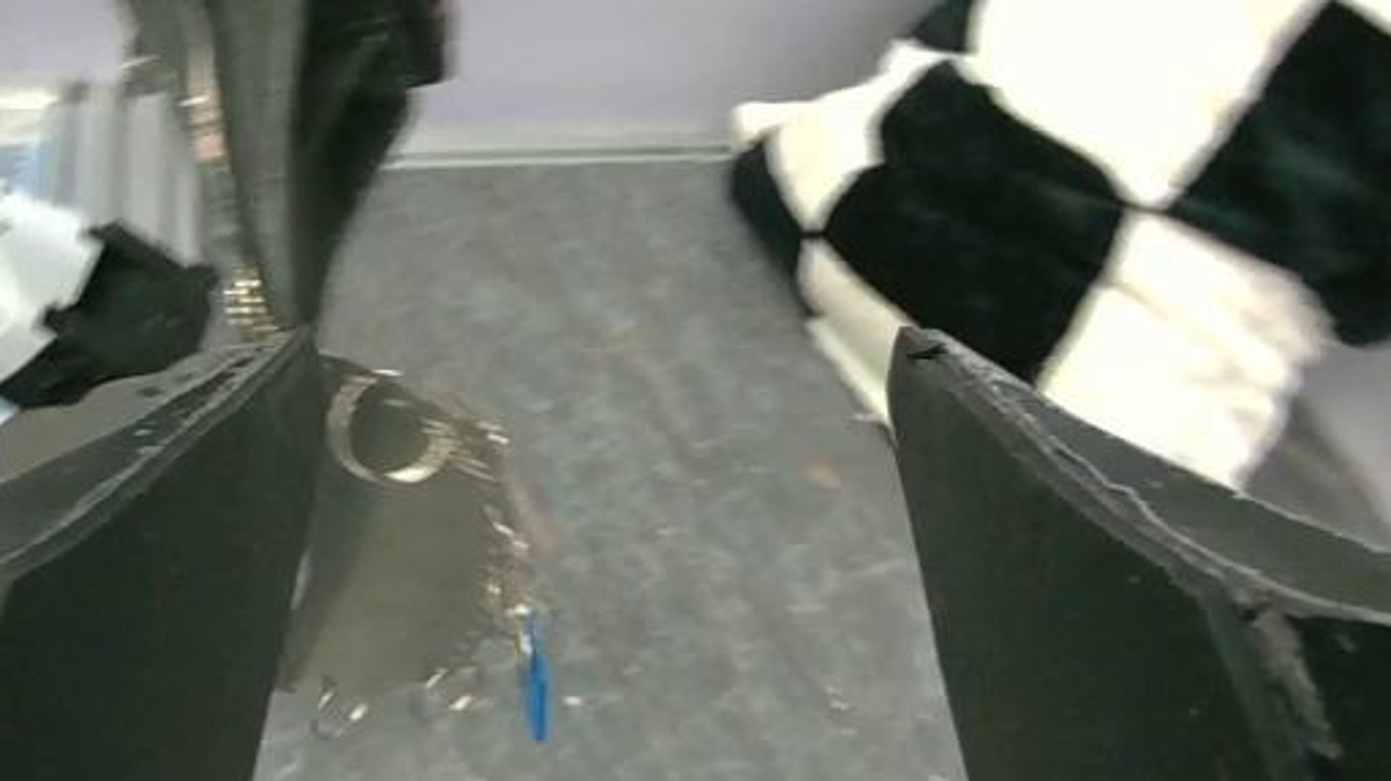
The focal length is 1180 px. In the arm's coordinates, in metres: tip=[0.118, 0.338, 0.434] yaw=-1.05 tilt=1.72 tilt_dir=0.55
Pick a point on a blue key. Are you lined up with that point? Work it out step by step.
Blue key: pixel (534, 676)
Where the gripper would land, going straight down: below the image
Offset right in the image ≈ 0.043 m
Offset up in the image ≈ 0.164 m
Image right, in the arm's axes = (cos(yaw), sin(yaw)) = (cos(-1.05), sin(-1.05)) = (0.498, -0.867)
Image up, in the arm's axes = (-sin(yaw), cos(yaw)) = (0.867, 0.498)
Move = offset right * image right + offset up * image up = 0.043 * (0.498, -0.867) + 0.164 * (0.867, 0.498) = (0.164, 0.044) m
Target = tip + move = (0.118, 0.338) + (0.164, 0.044) = (0.282, 0.382) m
Length of the move = sqrt(0.164^2 + 0.044^2) = 0.170 m
Lined up (within 0.02 m)? 0.170 >= 0.02, so no
